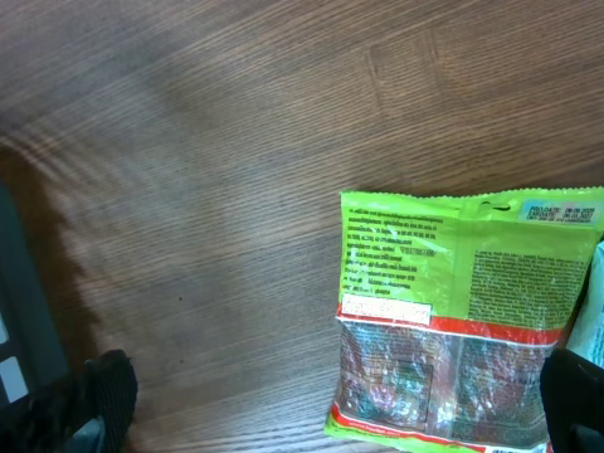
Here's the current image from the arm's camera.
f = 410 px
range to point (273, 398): 28.0 cm.
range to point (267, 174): 26.2 cm.
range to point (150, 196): 28.3 cm.
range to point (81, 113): 28.7 cm.
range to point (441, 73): 23.0 cm.
